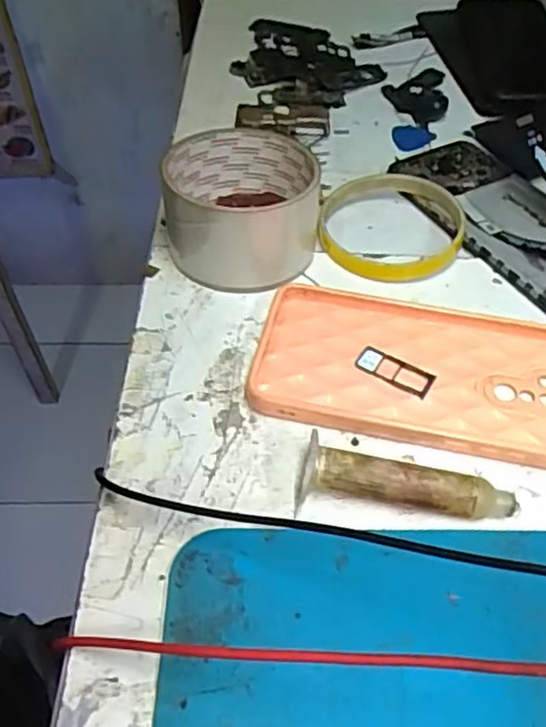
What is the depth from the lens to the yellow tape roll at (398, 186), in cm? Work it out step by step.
Edges: (317, 228), (465, 228)
Actual size parallel to the image plane ≈ 8.5 cm
Size in the image = 465 - 317 = 148 px
Focal length ≈ 670 px
Depth = focal length · actual size / size in the image = 670 · 8.5 / 148 = 38.5 cm
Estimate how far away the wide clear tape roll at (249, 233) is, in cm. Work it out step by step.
Edges: (240, 127), (240, 293)
Actual size parallel to the image plane ≈ 9.0 cm
Size in the image = 293 - 127 = 166 px
Depth = focal length · actual size / size in the image = 670 · 9.0 / 166 = 36.3 cm
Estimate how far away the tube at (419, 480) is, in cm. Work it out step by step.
Edges: (294, 487), (514, 495)
Actual size parallel to the image plane ≈ 9.0 cm
Size in the image = √((514 - 294)² + (495 - 487)²) = 220 px
Depth = focal length · actual size / size in the image = 670 · 9.0 / 220 = 27.4 cm
